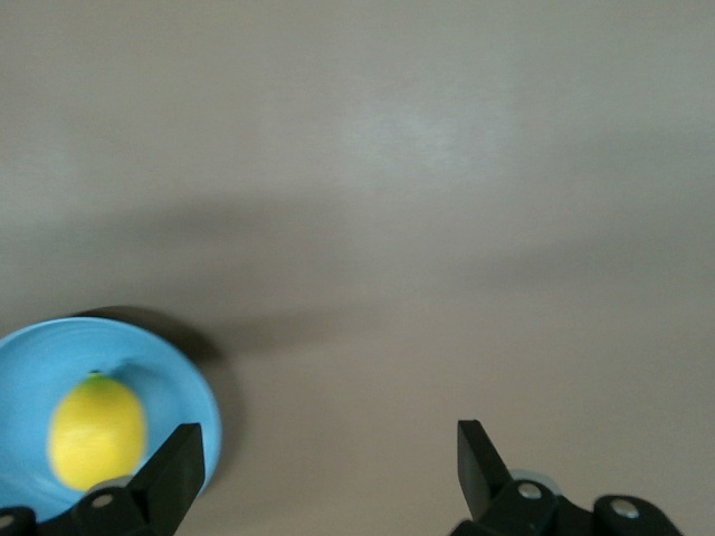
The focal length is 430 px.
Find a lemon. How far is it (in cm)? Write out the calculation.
Location: (96, 431)
Endpoints: (76, 387), (113, 477)
Apparent size = √((113 − 76)² + (477 − 387)²) = 97 px
Actual size ≈ 7.5 cm
Distance = focal length × actual size / apparent size = 430 × 7.5 / 97 = 33.2 cm
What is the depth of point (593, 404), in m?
0.421
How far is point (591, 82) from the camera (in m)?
0.358
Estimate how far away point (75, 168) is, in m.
0.333
